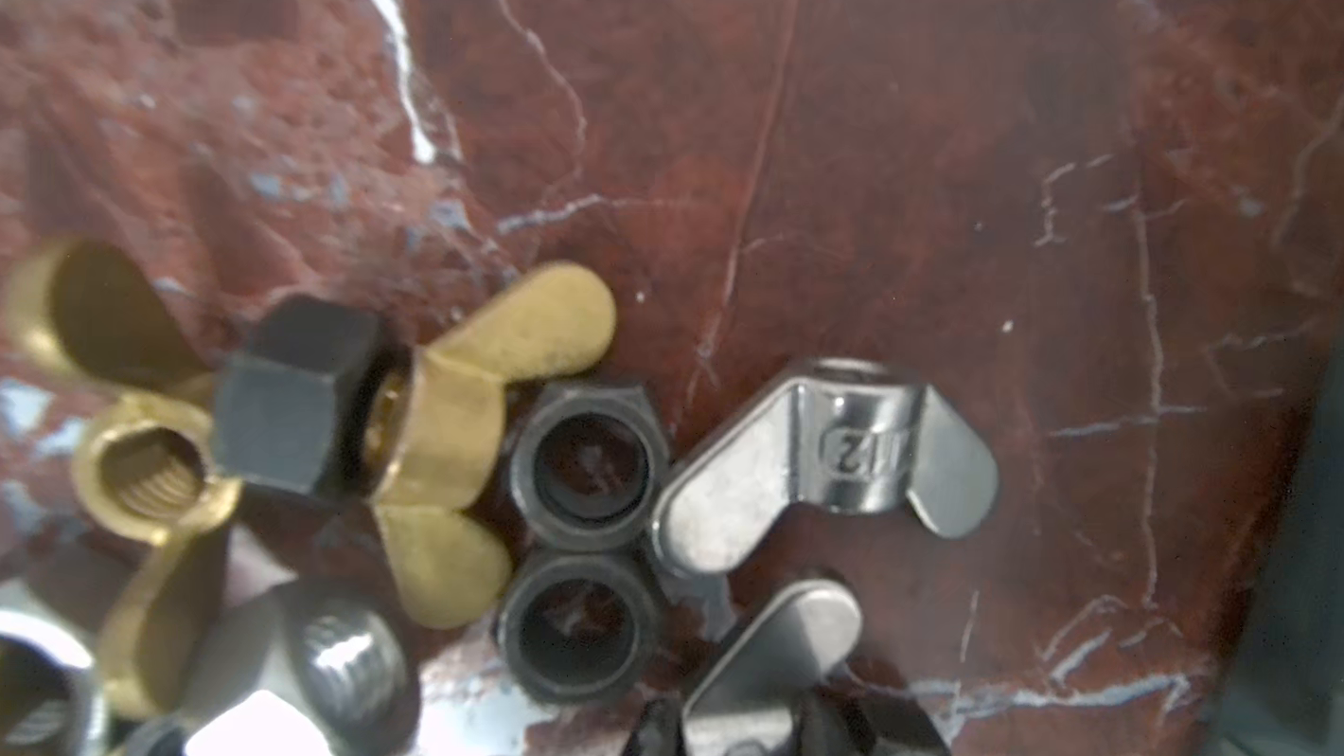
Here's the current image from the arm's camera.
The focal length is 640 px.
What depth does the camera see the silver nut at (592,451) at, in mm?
~93 millimetres
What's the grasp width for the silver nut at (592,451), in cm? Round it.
~2 centimetres
